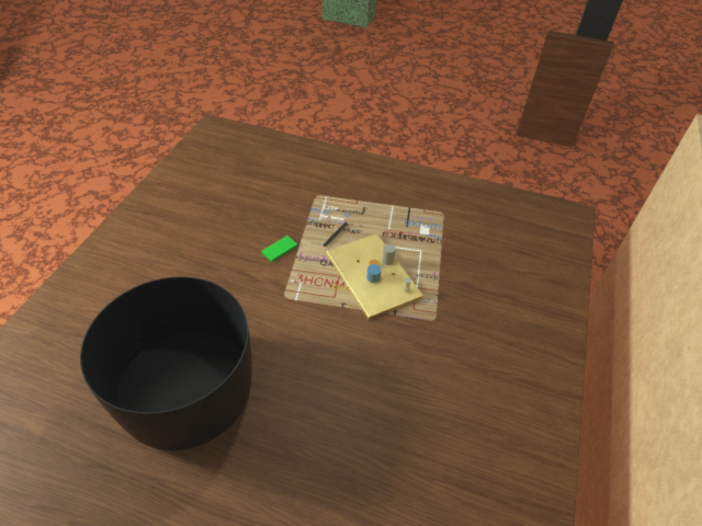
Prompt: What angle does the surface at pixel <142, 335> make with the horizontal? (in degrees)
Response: 84°

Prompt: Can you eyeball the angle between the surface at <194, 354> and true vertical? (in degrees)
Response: 90°

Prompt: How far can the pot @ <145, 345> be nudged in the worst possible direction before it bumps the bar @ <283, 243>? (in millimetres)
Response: 195 millimetres

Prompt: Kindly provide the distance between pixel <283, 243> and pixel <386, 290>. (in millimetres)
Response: 243 millimetres

